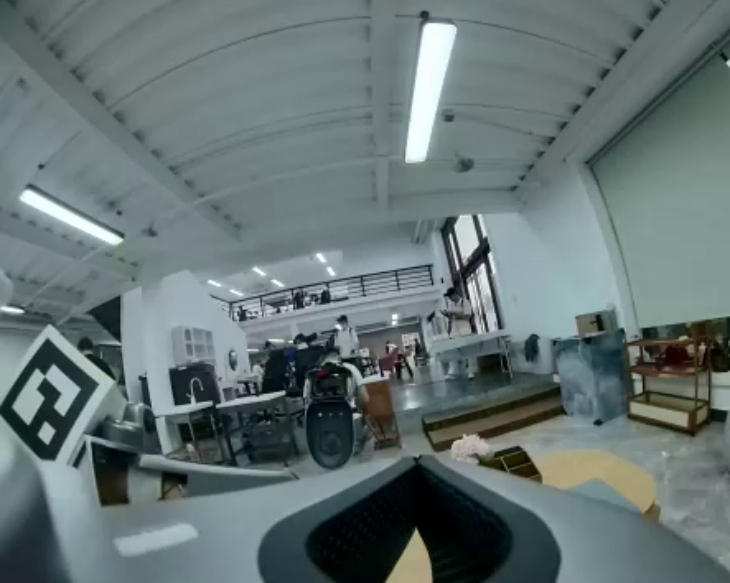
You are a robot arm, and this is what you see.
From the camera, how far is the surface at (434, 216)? Roughly 297.1cm
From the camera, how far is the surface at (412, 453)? Roughly 192.0cm
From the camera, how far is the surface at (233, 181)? Roughly 232.1cm
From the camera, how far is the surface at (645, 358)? Roughly 125.7cm
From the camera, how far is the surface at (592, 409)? Roughly 136.3cm
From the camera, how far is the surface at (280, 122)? Roughly 181.5cm
